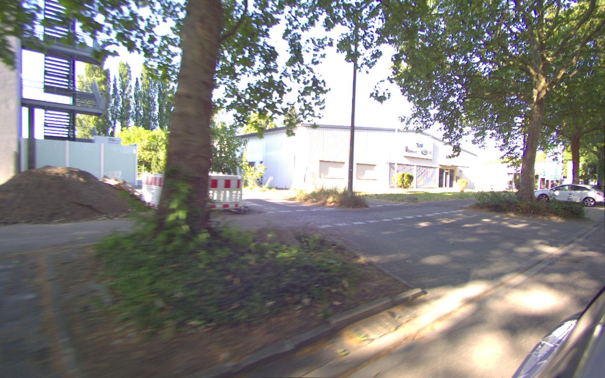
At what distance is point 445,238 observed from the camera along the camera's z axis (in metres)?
7.86

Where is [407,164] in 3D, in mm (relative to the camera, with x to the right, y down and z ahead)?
(11273, -2031, 32419)

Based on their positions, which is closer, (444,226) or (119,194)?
(119,194)

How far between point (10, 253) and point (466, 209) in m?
15.5

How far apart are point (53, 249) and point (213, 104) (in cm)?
333

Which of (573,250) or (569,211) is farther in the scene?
(569,211)

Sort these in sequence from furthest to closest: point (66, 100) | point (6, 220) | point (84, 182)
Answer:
point (66, 100) → point (84, 182) → point (6, 220)

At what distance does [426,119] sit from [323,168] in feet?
26.9

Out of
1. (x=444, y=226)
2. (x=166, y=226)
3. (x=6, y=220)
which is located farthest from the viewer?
(x=444, y=226)

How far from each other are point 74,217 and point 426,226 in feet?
30.9

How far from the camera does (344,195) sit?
13704mm

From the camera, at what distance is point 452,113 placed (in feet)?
55.1

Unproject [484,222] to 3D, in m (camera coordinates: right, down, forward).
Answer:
(6.47, 1.23, 10.86)

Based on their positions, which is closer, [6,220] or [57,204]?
[6,220]

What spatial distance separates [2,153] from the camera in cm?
1261

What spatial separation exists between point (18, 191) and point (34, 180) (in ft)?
1.49

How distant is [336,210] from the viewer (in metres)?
12.0

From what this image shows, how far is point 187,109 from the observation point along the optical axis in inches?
151

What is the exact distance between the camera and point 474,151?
43298 mm

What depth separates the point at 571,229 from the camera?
1040cm

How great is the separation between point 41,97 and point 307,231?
1897 cm

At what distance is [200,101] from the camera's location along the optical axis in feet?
13.0

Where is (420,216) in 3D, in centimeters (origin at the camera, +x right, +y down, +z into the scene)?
(449, 111, 1147)
